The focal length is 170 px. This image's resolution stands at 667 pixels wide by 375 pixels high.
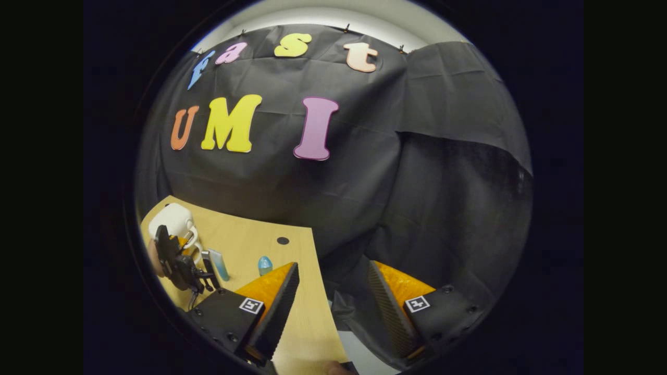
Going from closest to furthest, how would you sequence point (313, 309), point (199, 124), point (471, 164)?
point (313, 309) < point (471, 164) < point (199, 124)

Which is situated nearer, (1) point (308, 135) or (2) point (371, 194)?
(1) point (308, 135)

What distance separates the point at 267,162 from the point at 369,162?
1.510 feet

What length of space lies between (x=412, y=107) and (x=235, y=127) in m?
0.830

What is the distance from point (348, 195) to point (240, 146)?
1.822 feet

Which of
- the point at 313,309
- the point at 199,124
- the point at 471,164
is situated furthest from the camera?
the point at 199,124

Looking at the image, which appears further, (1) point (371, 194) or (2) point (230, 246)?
(1) point (371, 194)

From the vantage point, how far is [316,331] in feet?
1.012

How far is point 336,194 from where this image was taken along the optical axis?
0.793m

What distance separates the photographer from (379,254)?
2.763ft

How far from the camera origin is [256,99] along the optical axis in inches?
21.97

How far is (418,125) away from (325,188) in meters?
0.551

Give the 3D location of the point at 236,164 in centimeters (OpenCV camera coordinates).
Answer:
(-40.7, -19.2, 65.7)

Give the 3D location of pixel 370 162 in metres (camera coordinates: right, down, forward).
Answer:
(0.190, -0.216, 0.767)

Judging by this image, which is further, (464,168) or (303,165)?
(303,165)

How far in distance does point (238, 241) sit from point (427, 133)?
93.8 cm

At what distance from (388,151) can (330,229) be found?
52.7 centimetres

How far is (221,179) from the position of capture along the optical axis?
67.8 centimetres

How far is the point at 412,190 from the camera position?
2.331 ft

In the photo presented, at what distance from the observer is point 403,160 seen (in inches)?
29.88

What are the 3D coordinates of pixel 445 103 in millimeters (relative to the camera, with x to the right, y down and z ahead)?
(499, -488, 492)

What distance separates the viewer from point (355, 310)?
2.926ft

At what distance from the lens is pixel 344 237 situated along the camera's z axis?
0.887 metres
